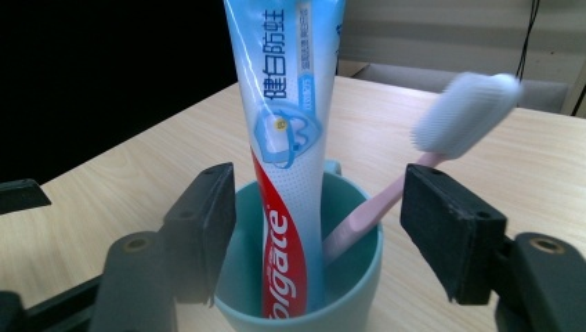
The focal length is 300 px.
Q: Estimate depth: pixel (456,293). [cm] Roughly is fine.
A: Around 7 centimetres.
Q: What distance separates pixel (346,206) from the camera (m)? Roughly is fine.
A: The depth is 0.17 metres.
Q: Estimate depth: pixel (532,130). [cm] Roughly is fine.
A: Close to 32 centimetres.
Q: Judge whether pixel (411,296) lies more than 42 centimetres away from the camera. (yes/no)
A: No
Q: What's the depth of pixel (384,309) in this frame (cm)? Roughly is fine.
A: About 20 centimetres.
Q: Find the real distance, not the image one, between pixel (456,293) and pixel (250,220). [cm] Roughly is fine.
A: Around 12 centimetres, point to point.
